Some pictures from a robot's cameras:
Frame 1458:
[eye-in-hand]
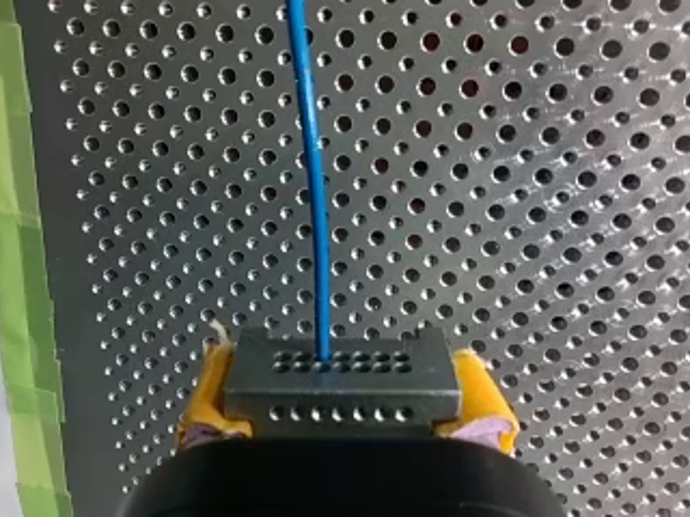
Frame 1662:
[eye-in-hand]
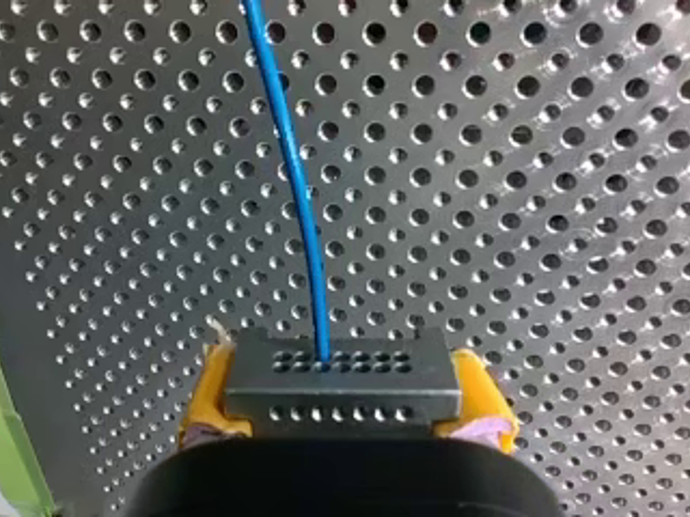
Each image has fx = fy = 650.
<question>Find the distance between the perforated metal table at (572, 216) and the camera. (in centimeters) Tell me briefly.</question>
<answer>Somewhere near 28.7 centimeters.</answer>
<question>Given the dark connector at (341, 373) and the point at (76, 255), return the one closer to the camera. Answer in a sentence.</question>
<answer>The dark connector at (341, 373) is closer to the camera.</answer>
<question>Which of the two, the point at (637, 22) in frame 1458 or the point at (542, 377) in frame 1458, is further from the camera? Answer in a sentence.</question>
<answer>The point at (542, 377) in frame 1458 is farther.</answer>
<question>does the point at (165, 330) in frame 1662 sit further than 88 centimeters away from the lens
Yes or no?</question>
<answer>no</answer>
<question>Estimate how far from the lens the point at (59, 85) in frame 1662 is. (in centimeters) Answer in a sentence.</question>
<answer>I'd say 29.3 centimeters.</answer>
